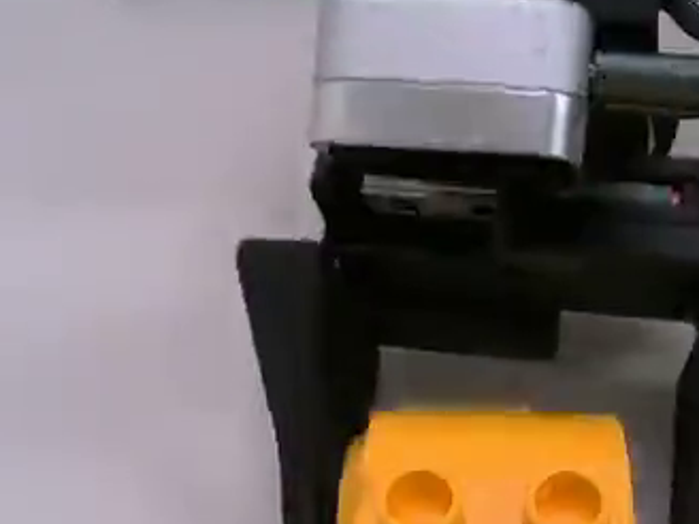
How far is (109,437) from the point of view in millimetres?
247

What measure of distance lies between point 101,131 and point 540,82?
11.35 inches

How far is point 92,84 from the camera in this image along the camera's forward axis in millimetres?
412

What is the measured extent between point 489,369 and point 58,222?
17.9 cm

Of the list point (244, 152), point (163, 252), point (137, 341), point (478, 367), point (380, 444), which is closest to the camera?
point (380, 444)

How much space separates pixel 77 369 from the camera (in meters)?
0.271

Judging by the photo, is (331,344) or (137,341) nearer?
(331,344)

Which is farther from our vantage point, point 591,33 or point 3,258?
point 3,258

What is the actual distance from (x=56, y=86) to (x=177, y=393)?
0.214m

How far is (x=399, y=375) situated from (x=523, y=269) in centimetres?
7.6

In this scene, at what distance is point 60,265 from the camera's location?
0.313 metres

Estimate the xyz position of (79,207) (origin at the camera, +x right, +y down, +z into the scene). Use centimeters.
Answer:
(-10.0, -1.9, 33.9)

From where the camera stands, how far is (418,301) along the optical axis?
20.9 centimetres

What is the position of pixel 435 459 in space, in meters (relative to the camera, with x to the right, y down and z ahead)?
(0.010, 0.023, 0.096)

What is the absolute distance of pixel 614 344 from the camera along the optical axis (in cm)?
24.1

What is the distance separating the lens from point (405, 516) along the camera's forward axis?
9.3 cm

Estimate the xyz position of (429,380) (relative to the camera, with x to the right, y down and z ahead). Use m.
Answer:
(0.024, 0.035, 0.243)

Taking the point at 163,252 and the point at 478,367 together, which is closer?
the point at 478,367

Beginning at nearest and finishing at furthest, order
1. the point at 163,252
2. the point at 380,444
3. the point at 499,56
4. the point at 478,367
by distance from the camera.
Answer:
the point at 380,444
the point at 499,56
the point at 478,367
the point at 163,252

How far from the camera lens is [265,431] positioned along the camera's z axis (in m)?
0.239

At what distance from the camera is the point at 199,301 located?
0.286 metres

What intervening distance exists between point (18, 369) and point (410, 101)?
0.192m

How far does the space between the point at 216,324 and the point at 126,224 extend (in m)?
0.071
